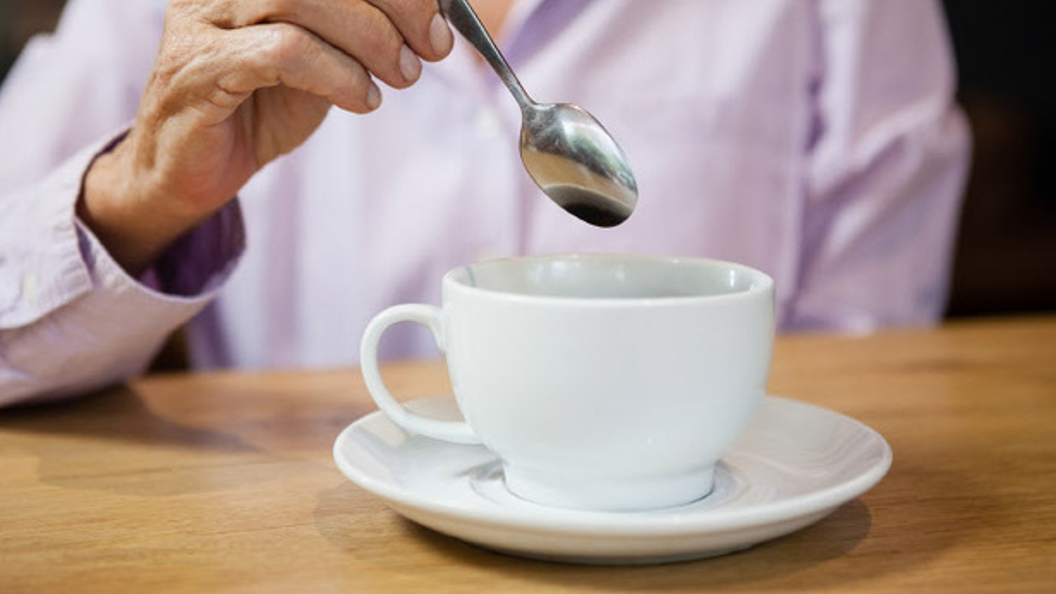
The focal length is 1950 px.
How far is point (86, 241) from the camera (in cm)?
70.3
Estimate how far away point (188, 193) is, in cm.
69.9
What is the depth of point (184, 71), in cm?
64.5
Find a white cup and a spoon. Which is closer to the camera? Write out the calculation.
White cup: pixel (594, 371), depth ≈ 51.1 cm
Spoon: pixel (550, 131), depth ≈ 63.1 cm
Depths: 51.1 < 63.1
Answer: white cup
